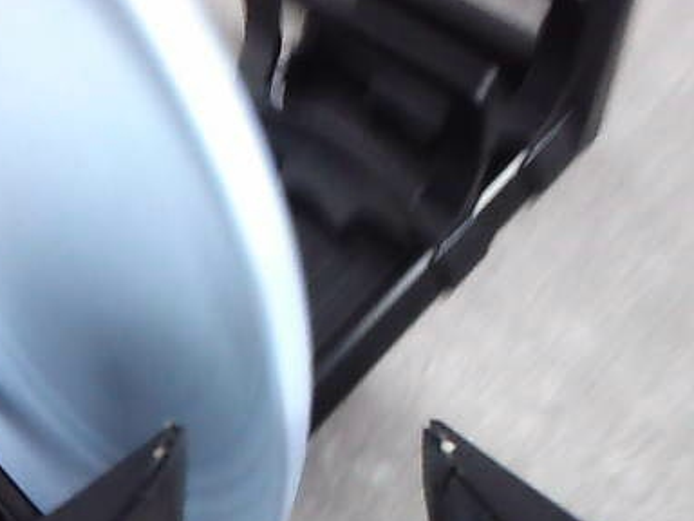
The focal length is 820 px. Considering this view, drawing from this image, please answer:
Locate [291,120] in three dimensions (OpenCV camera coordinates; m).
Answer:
(-0.021, -0.053, 0.311)

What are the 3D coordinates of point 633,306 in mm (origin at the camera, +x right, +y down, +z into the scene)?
(97, 16, 285)

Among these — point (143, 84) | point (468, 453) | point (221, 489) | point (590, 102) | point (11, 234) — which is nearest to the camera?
point (468, 453)

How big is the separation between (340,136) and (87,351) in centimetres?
12.4

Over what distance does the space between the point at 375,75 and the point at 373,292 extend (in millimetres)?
91

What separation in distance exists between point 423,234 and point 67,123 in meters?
0.128

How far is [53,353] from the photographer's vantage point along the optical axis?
24.0cm

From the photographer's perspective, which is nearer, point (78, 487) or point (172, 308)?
point (172, 308)

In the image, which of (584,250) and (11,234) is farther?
(584,250)

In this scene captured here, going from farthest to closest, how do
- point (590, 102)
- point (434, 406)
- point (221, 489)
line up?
1. point (590, 102)
2. point (434, 406)
3. point (221, 489)

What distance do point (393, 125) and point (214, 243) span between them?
0.152m

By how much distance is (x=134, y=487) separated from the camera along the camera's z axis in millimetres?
104

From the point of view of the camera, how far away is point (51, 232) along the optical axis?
21.7 centimetres

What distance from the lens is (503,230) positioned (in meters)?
0.307

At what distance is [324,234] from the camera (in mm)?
305

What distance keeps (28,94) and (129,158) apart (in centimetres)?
3.4

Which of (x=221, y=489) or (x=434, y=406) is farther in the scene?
(x=434, y=406)

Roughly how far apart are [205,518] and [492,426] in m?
0.106

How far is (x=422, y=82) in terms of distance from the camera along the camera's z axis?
10.27 inches

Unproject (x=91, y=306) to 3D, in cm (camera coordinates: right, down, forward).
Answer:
(-7.0, 1.3, 22.0)

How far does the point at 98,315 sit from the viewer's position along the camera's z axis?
220 mm

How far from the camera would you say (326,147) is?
304 mm

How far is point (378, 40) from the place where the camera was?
259 millimetres
